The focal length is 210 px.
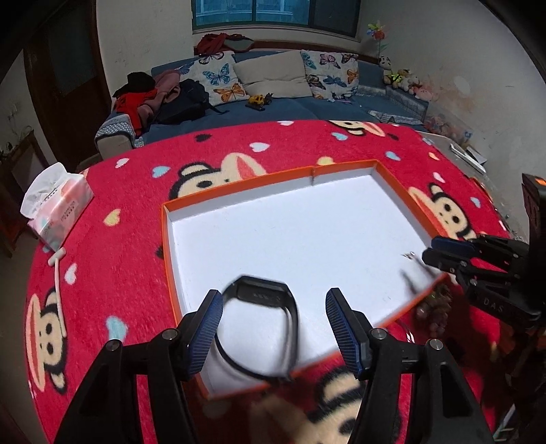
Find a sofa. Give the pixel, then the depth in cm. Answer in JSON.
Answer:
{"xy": [283, 99], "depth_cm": 131.9}

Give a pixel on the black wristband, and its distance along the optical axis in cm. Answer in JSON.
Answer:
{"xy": [261, 328], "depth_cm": 16.8}

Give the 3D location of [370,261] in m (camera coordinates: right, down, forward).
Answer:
(0.106, 0.027, 0.212)

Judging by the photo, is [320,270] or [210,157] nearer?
[320,270]

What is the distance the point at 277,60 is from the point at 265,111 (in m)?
0.604

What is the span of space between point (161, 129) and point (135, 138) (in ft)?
0.546

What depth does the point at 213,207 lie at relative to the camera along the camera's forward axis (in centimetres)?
23.3

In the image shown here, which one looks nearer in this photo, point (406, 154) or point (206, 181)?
point (206, 181)

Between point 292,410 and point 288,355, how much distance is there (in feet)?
0.168

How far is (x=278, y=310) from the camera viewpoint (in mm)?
178

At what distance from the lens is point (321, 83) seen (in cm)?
137.4

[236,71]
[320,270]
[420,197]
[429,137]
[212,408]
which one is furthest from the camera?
[236,71]

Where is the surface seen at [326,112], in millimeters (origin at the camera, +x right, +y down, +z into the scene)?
(367, -859, 1229)

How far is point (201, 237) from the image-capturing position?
0.214m

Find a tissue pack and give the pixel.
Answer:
(56,205)

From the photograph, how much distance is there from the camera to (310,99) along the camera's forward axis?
1379 mm

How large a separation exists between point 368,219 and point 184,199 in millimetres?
220

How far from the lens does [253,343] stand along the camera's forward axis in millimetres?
160

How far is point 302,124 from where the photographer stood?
0.380m

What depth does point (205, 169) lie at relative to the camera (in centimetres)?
28.6
